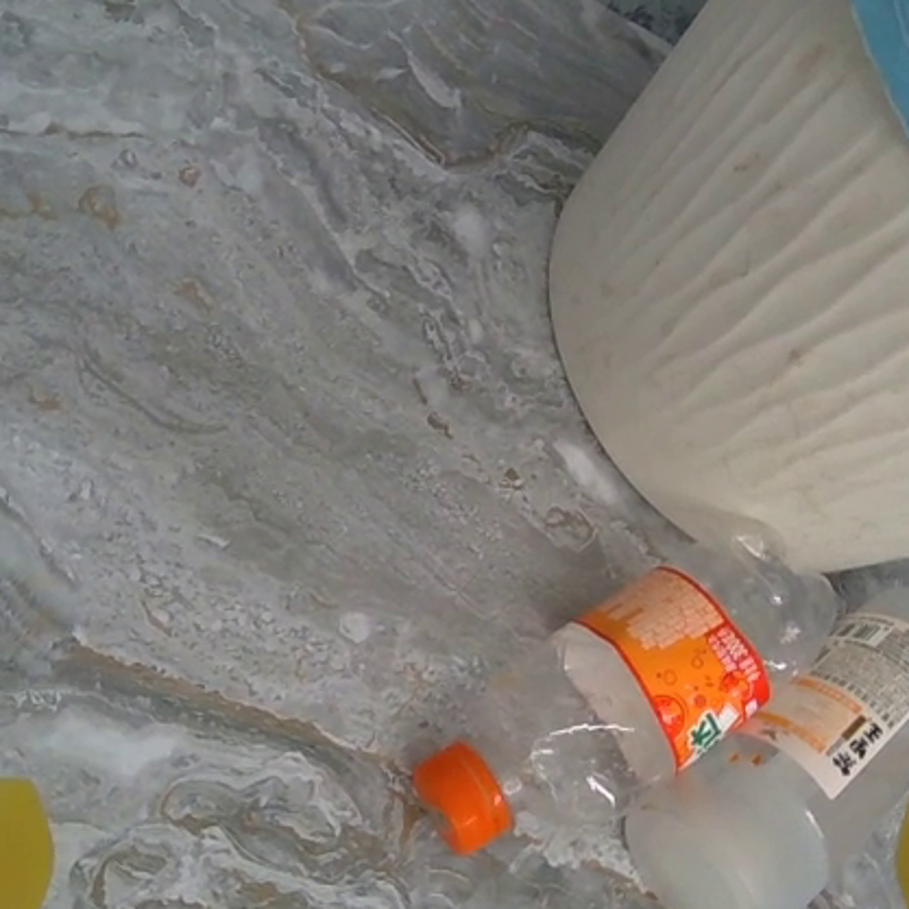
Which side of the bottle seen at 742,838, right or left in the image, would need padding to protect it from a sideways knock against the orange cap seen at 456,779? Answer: Left
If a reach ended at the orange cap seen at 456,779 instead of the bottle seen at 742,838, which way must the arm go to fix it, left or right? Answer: Right
